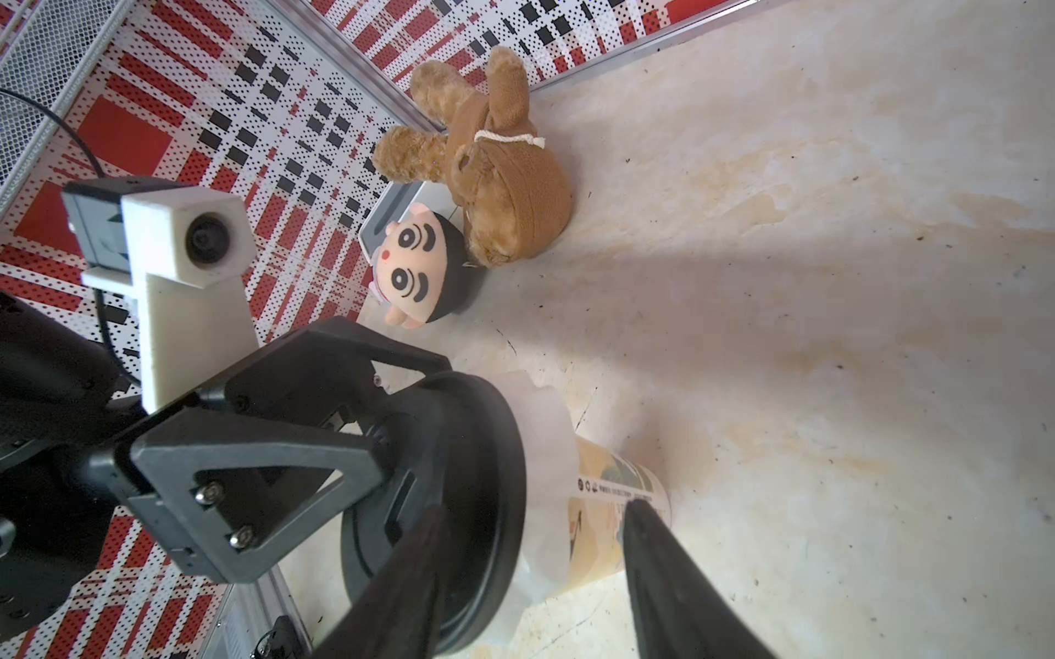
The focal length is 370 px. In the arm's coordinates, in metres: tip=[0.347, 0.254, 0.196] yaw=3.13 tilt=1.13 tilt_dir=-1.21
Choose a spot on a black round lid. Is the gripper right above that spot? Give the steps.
Black round lid: pixel (445, 426)
Going straight down, the gripper lands at: (720, 553)
Error right in the picture ≈ -0.037 m
Error up in the picture ≈ 0.032 m
Picture right, in the arm's axes = (cos(yaw), sin(yaw)) = (cos(3.13), sin(3.13)) = (-1.000, 0.012)
Picture up, in the arm's axes = (-sin(yaw), cos(yaw)) = (-0.012, -1.000)
Move = error right × picture right + error up × picture up = -0.037 × (-1.000, 0.012) + 0.032 × (-0.012, -1.000) = (0.037, -0.032) m
New position = tip + move = (0.347, 0.254) + (0.037, -0.032) = (0.384, 0.222) m
Distance to move = √(0.037² + (-0.032)²) = 0.049 m
Lined up (within 0.02 m)? 0.049 ≥ 0.02, so no
